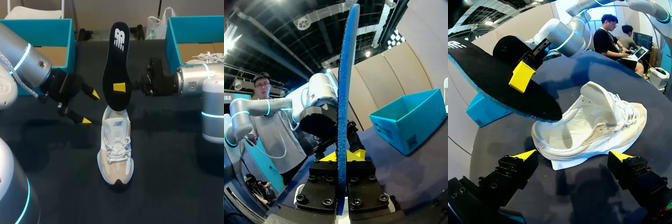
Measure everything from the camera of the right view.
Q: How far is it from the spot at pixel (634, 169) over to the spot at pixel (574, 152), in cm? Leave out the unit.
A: 11.2
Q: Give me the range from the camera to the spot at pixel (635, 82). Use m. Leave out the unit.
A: 0.345
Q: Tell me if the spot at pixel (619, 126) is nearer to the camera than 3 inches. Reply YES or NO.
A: NO
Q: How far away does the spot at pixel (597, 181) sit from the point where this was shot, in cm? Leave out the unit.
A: 16.4
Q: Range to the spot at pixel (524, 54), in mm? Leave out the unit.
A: 159
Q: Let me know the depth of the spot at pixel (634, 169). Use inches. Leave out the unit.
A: 1.9
